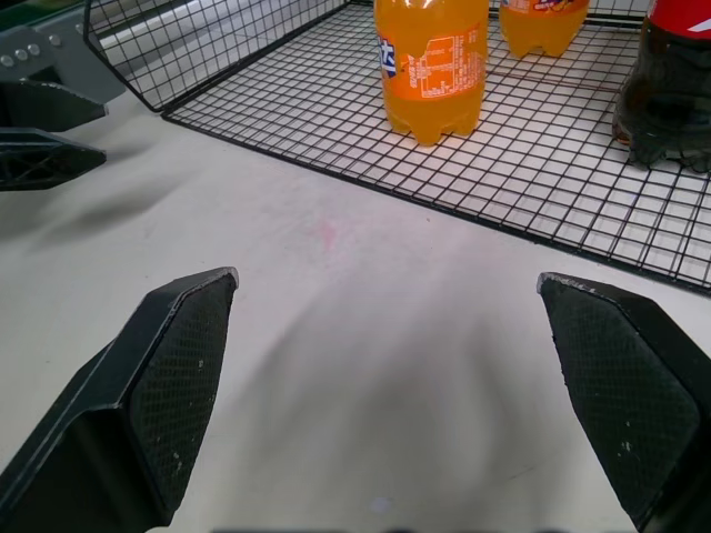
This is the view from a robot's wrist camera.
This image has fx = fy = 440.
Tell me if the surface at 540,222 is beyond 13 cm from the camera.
yes
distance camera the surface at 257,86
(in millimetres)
377 mm
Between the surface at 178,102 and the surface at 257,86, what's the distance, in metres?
0.069 m
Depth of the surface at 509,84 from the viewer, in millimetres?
312 mm
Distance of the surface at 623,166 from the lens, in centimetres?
23.3 cm
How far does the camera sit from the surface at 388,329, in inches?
7.3 in
